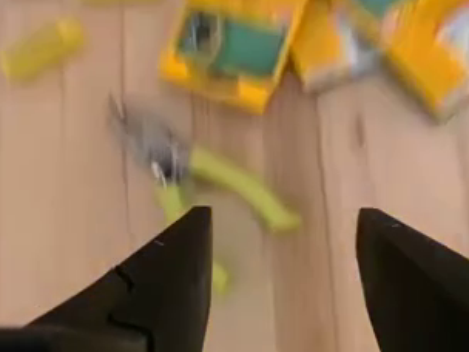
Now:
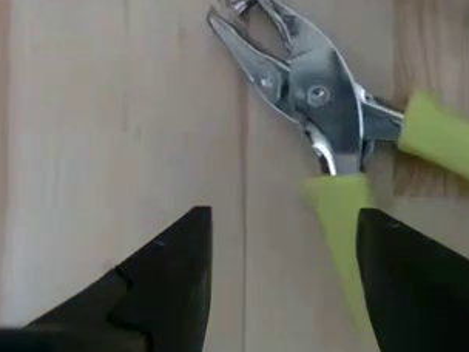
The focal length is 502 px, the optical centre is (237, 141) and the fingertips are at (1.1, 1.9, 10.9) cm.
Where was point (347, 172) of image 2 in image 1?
[171, 186]
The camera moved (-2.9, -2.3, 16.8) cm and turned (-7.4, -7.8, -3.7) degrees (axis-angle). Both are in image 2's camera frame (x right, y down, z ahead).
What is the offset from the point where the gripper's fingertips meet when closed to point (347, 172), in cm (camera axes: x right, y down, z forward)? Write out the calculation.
In image 1: (171, 186)
Lens distortion: small
With the camera's turn undone = (171, 186) rotated by (7.4, 7.8, 3.7) degrees = (239, 119)
Disparity in x = 239 - 347 = -108 px
Pixels from centre = 239 - 237 = 2 px
Depth = (focal length * move right - pixels from centre * move ahead) / disparity = (502 * (-2.9) - 2 * 16.8) / (-108) = (-1455.8 - 33.6) / (-108) = -1489.4 / (-108) = 13.8 cm
Right of the camera = (x - centre x) * depth / focal length = (347 - 237) * 13.8 / 502 = 3.0 cm
Down from the camera = (y - centre y) * depth / focal length = (172 - 141) * 13.8 / 502 = 0.9 cm
Offset = (right, down, depth) - fingertips = (3.0, 0.9, 13.8) - (1.1, 1.9, 10.9) = (1.9, -1.0, 2.9) cm
Between the fingers? no
